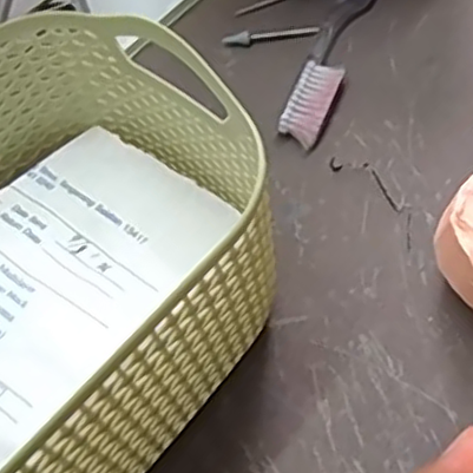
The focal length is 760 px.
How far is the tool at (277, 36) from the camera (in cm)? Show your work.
Edge pixels: (221, 41), (318, 33)
True size across the view ≈ 4.3 cm
Size in pixels = √((318 − 221)² + (41 − 33)²) = 97 px
Distance from the camera = focal length × true size ÷ size in pixels = 760 × 4.3 ÷ 97 = 33.7 cm
